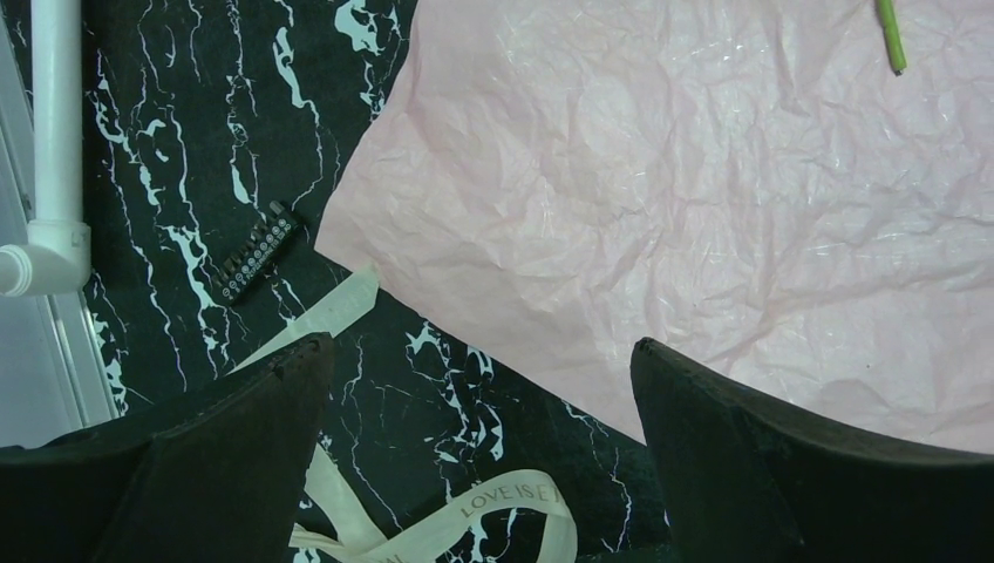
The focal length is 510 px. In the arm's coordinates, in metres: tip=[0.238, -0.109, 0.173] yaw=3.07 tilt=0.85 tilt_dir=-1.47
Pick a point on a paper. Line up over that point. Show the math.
Paper: pixel (667, 170)
Where the gripper would land: (533, 304)
Error right in the picture ≈ 0.075 m
Error up in the picture ≈ 0.077 m
Picture right, in the arm's axes = (cos(yaw), sin(yaw)) = (cos(3.07), sin(3.07)) = (-0.997, 0.072)
Picture up, in the arm's axes = (-sin(yaw), cos(yaw)) = (-0.072, -0.997)
Move = error right × picture right + error up × picture up = 0.075 × (-0.997, 0.072) + 0.077 × (-0.072, -0.997) = (-0.080, -0.071) m
Goal = tip + move = (0.238, -0.109) + (-0.080, -0.071) = (0.158, -0.180) m
Distance to move = √((-0.080)² + (-0.071)²) = 0.107 m
Already lined up (within 0.02 m)? 0.107 ≥ 0.02, so no
